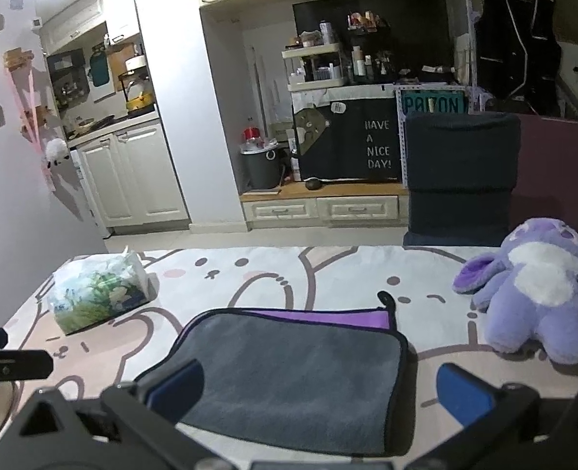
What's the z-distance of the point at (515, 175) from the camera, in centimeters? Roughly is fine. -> I'd say 100 centimeters.
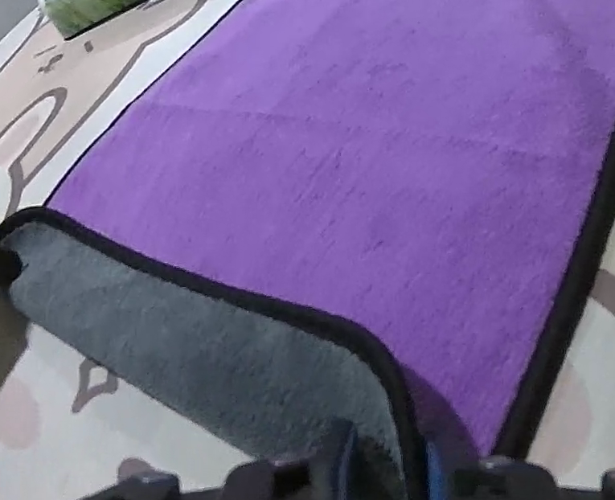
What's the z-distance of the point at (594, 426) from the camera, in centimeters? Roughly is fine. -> I'd say 15 centimeters.
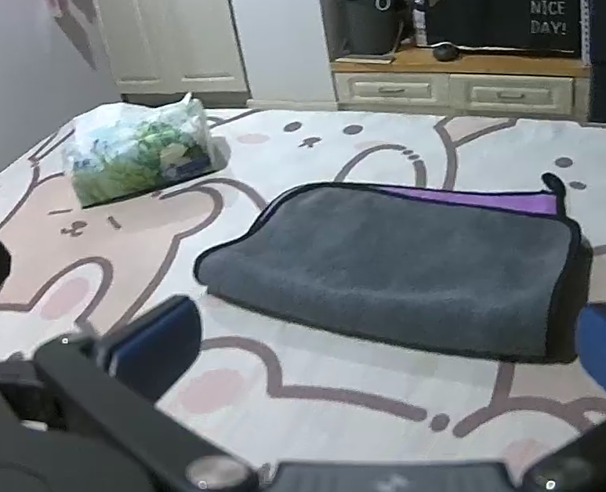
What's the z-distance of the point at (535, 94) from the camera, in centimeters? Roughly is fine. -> I'd say 201 centimeters.
